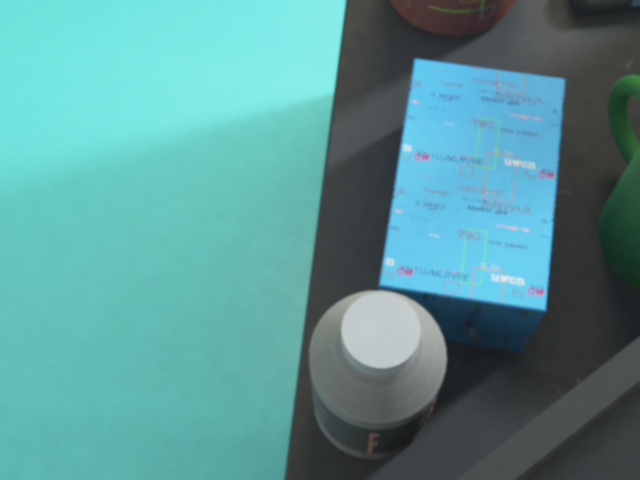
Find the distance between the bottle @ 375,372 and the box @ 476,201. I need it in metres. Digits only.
0.113
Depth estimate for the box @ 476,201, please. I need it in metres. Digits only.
0.448
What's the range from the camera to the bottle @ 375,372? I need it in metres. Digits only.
0.373
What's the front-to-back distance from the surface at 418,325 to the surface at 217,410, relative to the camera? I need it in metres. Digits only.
0.815
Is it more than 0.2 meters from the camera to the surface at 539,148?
yes
